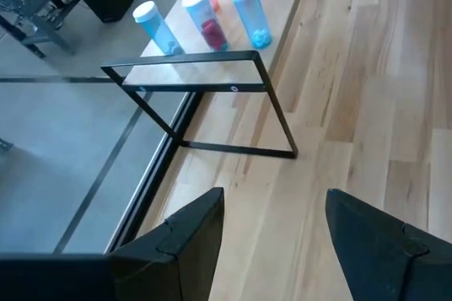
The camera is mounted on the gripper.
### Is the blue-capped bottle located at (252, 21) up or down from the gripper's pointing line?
up

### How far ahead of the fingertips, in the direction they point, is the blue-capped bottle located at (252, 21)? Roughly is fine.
19 cm

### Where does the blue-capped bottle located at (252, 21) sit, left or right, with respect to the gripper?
left

